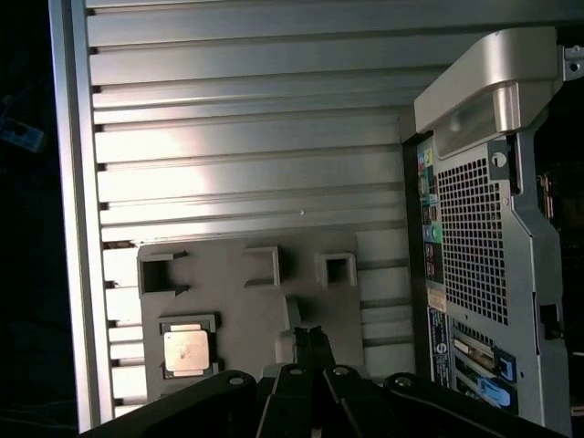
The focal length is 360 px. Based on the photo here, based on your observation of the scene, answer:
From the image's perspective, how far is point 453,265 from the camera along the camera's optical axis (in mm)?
301

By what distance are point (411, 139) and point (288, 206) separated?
5.25 inches

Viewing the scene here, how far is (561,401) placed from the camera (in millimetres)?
202

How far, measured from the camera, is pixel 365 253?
14.56 inches

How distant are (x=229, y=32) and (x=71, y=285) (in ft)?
0.991

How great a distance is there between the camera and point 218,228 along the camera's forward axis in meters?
0.366

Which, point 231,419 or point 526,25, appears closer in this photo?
point 231,419

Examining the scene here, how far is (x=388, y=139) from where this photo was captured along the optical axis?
14.57 inches

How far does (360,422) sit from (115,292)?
0.342m

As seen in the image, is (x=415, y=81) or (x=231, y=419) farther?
(x=415, y=81)

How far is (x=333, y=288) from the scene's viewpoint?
364mm

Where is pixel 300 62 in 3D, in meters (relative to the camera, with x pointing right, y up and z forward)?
(0.011, 0.167, 0.368)

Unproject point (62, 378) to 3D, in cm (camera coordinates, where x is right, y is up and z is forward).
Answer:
(-75.3, -50.5, 118.3)

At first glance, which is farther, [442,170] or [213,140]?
[213,140]

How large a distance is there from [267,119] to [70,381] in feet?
4.086

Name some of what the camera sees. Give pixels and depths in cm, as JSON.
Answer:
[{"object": "grey fixture plate", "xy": [238, 319], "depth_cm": 36.0}, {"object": "cpu", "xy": [184, 349], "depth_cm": 34.4}, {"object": "bench", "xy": [247, 137], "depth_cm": 36.7}]

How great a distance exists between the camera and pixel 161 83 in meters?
0.366

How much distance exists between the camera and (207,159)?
1.204 ft
